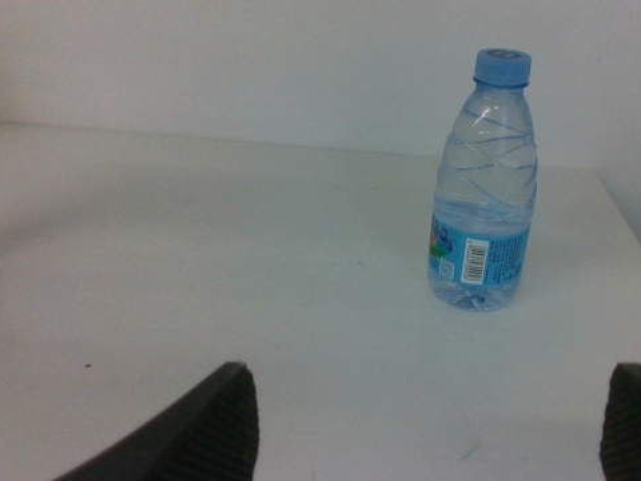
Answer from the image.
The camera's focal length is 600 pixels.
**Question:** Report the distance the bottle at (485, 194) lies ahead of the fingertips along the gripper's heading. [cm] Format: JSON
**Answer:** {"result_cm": 26.0}

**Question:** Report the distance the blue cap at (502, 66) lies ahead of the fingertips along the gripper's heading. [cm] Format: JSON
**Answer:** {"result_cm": 26.2}

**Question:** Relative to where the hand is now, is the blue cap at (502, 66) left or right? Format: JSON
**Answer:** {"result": "right"}

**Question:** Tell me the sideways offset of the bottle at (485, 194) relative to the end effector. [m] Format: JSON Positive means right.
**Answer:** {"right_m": 0.043}

